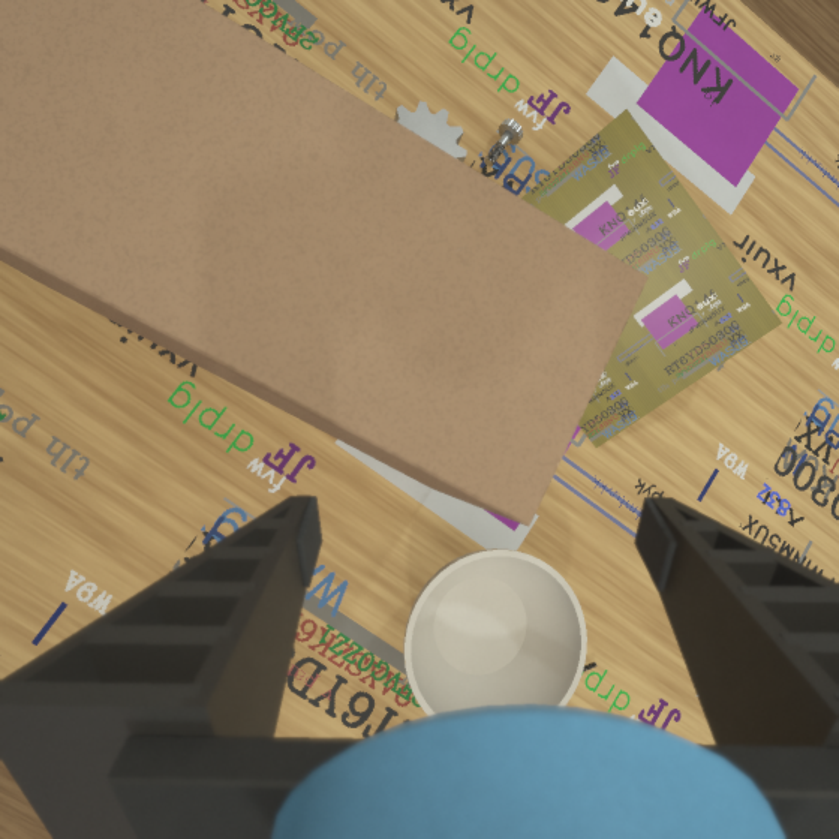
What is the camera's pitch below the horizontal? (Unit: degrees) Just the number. 80
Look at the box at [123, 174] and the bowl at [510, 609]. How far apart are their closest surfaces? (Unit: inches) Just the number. 1.3
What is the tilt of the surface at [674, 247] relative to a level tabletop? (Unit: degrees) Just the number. 24
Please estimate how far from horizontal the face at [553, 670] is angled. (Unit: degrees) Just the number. 64
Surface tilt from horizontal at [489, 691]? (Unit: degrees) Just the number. 46
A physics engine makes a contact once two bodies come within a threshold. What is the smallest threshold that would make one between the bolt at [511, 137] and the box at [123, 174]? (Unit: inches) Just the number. 3.6
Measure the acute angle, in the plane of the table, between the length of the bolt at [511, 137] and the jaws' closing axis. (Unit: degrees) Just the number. 55
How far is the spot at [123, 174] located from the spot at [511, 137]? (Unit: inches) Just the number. 9.1
